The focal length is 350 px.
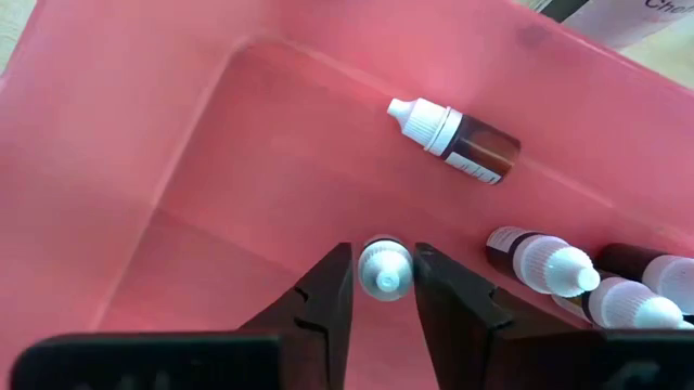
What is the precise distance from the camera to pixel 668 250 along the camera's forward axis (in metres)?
0.141

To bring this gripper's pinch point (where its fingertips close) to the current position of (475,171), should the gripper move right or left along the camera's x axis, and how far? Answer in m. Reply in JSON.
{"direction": "right", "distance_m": 0.034}

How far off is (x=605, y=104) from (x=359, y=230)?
0.111m

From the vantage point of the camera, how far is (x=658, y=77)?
14.0 cm

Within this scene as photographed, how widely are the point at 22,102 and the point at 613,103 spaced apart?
0.784 ft

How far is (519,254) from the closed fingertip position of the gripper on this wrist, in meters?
0.044

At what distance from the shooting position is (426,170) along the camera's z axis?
141mm

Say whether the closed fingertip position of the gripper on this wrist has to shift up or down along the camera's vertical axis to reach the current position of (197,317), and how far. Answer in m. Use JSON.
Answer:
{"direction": "down", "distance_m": 0.031}

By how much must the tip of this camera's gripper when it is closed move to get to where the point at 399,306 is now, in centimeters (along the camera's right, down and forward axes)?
(0.8, 2.6, 3.4)

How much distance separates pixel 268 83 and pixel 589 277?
127 mm

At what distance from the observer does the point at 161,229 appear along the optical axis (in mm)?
140

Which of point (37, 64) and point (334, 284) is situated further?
point (37, 64)

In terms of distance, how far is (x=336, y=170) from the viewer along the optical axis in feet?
0.462

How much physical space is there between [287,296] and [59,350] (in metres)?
0.040

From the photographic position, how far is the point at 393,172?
5.56 inches

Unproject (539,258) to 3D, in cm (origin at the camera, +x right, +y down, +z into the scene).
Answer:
(5.6, 1.9, 10.5)

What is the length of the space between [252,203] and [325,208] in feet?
0.097

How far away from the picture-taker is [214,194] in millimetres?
140

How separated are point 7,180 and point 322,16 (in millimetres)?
144

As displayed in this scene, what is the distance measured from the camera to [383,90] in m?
0.140

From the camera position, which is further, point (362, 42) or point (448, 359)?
point (362, 42)

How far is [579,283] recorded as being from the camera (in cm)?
9.6

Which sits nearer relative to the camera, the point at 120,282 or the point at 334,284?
the point at 334,284

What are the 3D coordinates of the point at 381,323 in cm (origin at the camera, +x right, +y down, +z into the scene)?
(1.1, 5.1, 14.2)

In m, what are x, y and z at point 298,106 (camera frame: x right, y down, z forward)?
(-0.022, -0.036, 0.140)
